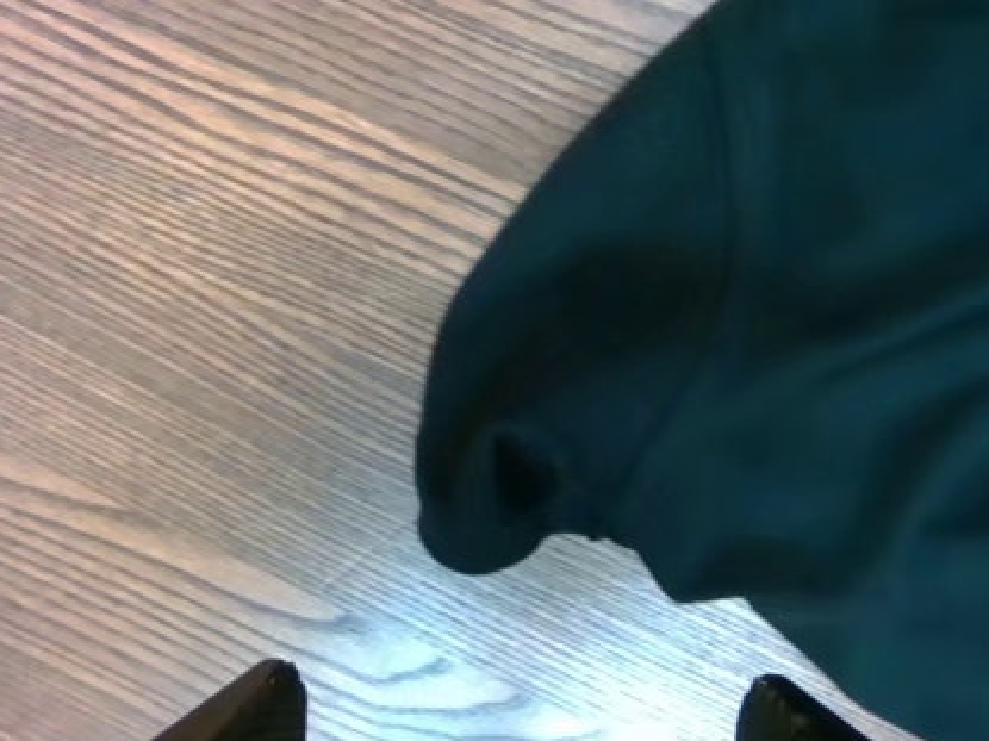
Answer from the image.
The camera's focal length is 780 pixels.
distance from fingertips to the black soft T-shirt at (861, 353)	18.0 cm
